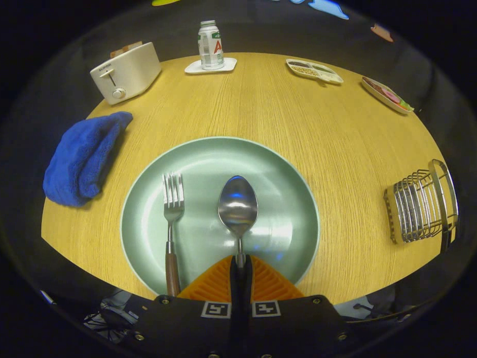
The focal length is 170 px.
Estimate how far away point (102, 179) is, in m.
0.179
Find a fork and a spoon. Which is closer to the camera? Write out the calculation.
Fork: at (173, 189), depth ≈ 17.0 cm
Spoon: at (237, 201), depth ≈ 15.0 cm
Depths: 15.0 < 17.0
Closer to the camera: spoon
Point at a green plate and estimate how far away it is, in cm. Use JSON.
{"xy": [210, 158], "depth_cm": 18.1}
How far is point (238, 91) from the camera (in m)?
0.256
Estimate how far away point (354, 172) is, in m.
0.196
